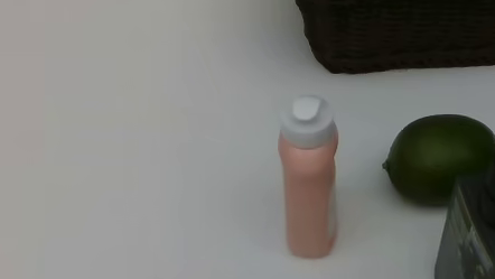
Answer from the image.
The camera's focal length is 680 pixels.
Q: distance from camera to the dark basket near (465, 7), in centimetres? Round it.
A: about 49 cm
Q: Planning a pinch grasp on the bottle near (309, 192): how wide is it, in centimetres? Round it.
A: about 3 cm
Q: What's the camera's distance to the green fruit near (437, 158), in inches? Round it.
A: about 17 in
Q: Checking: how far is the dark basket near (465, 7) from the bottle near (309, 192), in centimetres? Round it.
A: about 20 cm
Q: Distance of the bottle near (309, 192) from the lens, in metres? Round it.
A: about 0.38 m
